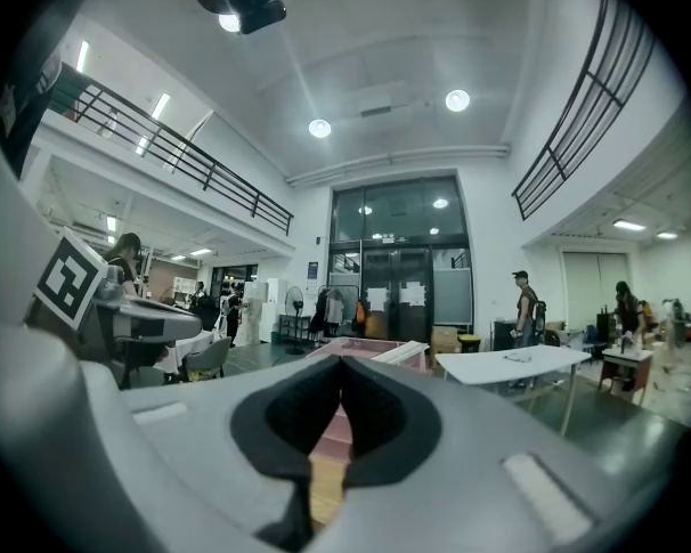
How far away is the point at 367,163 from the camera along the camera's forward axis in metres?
3.985

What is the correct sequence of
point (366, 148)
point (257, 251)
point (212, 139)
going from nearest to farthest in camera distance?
point (212, 139)
point (366, 148)
point (257, 251)

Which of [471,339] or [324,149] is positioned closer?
[471,339]

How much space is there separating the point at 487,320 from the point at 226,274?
8.288 metres

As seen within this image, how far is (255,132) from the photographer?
316.7cm

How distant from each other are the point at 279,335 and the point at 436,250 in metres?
4.284

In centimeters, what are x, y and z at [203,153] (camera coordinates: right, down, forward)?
(-272.1, -235.0, 227.5)

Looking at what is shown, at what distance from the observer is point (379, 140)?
3.498 m

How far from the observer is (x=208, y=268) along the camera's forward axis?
6117 millimetres

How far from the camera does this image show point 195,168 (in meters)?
2.230

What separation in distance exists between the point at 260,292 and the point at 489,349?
553.7 cm

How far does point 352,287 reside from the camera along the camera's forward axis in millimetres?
4019

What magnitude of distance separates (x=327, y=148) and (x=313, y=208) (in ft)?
5.507

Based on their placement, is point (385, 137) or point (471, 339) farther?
point (385, 137)

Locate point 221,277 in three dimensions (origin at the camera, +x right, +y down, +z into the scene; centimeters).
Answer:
(-502.2, 6.8, 609.7)

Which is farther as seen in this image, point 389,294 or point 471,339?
point 389,294

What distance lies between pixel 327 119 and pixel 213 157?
2.552 meters

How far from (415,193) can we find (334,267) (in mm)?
2924

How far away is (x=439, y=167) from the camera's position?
357.3cm

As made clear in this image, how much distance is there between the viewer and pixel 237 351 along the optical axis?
300.9cm

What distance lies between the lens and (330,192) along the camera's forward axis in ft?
15.158

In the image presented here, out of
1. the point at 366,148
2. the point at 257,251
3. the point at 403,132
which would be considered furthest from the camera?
the point at 257,251

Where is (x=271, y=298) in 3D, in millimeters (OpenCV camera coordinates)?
(-1939, 579, 4316)
